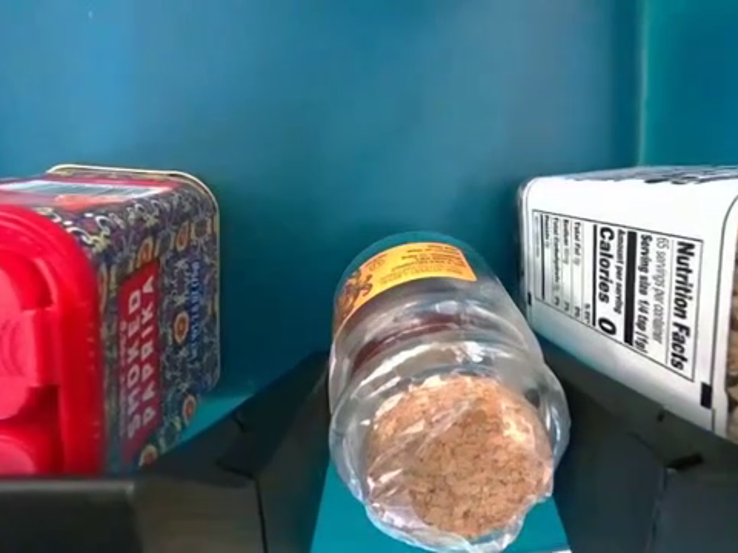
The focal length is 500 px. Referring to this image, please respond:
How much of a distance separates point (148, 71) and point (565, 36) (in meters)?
0.11

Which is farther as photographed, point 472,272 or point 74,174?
point 74,174

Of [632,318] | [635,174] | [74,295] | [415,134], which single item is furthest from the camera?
[415,134]

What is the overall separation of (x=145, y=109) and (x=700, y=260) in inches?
5.12

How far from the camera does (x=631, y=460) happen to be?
64mm

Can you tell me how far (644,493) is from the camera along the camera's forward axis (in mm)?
61

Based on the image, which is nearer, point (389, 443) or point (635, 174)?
point (389, 443)

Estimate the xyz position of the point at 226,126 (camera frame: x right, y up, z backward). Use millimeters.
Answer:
(-38, 40, -134)

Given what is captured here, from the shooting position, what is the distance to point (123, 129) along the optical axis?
0.436 ft

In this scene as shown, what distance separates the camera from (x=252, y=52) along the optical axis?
0.428 ft

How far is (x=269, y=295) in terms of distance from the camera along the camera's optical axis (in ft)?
0.47

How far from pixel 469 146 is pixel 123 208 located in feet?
0.30

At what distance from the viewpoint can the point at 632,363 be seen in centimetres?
8.7

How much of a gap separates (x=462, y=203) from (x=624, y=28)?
64mm

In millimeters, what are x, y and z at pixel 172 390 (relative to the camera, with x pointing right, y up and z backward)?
(-40, -23, -102)

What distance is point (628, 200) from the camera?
3.40 inches

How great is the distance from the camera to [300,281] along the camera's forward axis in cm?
14.4
